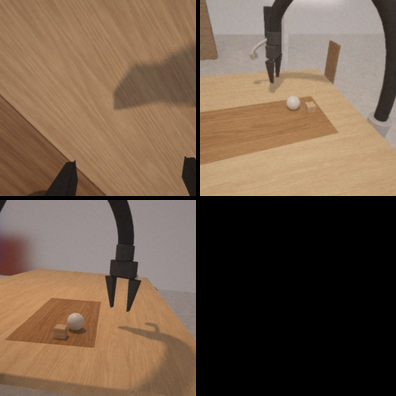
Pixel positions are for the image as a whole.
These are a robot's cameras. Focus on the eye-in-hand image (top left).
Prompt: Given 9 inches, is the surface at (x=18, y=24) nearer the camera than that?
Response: Yes.

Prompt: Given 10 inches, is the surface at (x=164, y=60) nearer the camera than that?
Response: Yes.

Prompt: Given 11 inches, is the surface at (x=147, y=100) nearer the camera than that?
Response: Yes.

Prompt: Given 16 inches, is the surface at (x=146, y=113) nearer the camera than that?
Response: Yes.

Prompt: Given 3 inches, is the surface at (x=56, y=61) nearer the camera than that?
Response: No.

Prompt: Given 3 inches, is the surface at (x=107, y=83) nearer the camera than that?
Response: No.

